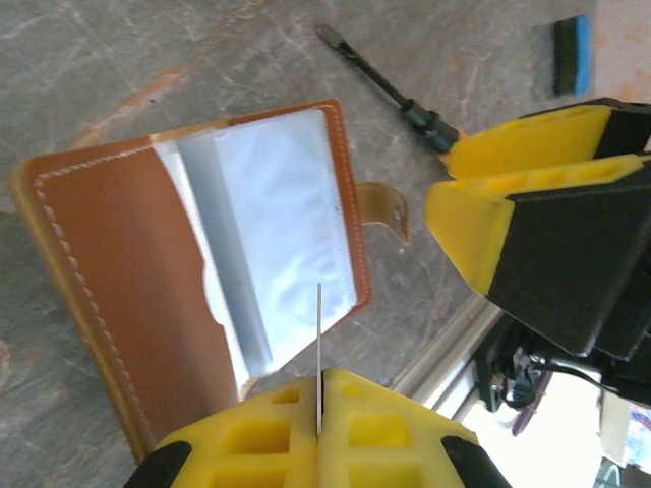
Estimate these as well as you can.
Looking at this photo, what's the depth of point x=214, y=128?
5.4 inches

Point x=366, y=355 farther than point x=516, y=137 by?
2.1 inches

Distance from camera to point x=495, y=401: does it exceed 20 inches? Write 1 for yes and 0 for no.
0

